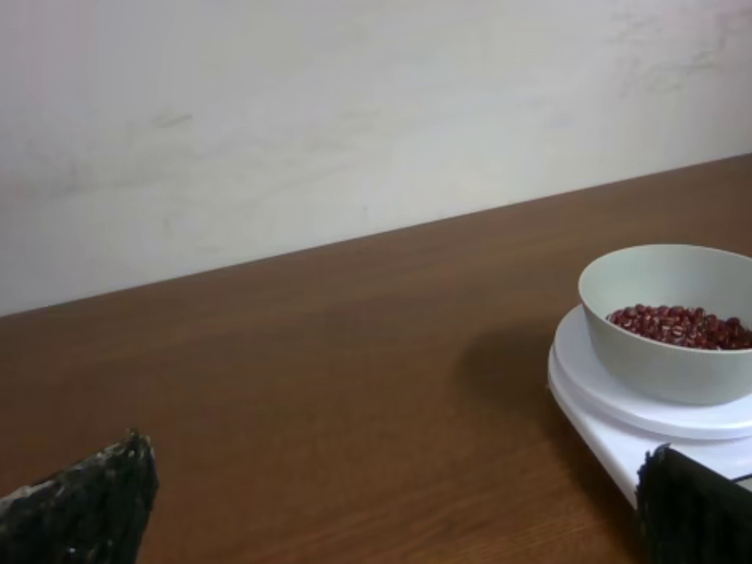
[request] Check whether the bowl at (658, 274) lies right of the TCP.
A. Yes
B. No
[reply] A
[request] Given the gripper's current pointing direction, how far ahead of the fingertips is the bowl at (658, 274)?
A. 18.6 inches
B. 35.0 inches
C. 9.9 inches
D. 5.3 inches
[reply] C
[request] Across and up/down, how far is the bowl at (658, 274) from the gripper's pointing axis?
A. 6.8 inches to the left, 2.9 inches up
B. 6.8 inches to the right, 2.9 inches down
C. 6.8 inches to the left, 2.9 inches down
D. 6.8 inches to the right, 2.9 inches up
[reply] B
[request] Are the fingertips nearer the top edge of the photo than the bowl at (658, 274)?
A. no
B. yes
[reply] A
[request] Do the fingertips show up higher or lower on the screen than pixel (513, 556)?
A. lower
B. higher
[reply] B
